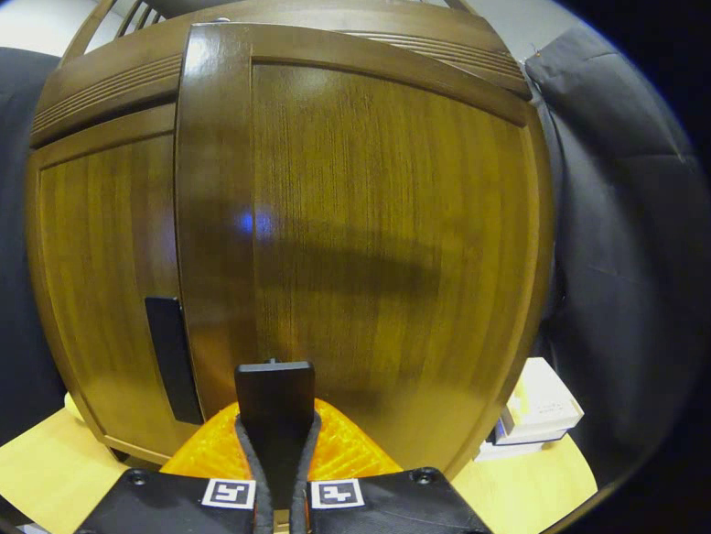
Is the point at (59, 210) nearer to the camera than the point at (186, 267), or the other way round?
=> the point at (186, 267)
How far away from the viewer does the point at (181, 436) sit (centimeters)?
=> 25.4 cm
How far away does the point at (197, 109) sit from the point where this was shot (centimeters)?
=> 10.0 cm
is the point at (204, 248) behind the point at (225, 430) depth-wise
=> yes
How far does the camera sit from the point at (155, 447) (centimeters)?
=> 26.3 cm
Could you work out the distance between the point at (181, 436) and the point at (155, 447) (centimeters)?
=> 8.4 cm
